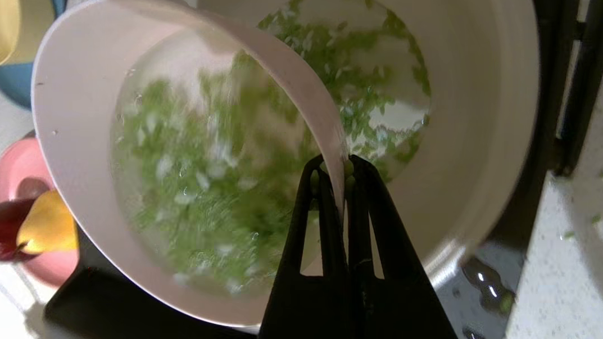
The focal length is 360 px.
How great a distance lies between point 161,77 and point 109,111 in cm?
3.1

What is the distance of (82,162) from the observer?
0.579 ft

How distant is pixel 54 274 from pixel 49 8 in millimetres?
344

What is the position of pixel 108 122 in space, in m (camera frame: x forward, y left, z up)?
(0.178, 0.094, 0.023)

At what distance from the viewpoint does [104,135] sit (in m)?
0.18

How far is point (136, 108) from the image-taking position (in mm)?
177

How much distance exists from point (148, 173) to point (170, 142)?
2.1 cm

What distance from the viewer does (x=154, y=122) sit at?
0.586ft

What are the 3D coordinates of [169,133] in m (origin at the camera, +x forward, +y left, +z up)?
(0.179, 0.065, 0.018)

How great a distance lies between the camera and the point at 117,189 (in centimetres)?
18.6

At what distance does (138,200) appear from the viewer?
18.7 cm

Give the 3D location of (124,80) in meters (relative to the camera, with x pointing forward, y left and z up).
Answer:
(0.170, 0.082, 0.041)

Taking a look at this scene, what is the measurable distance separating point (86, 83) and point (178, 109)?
3.9cm

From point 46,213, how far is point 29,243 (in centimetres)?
3.4

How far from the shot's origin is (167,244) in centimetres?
18.6

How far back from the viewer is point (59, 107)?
0.525ft

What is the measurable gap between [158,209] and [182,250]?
0.080ft

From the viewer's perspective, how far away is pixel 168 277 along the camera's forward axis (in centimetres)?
18.4
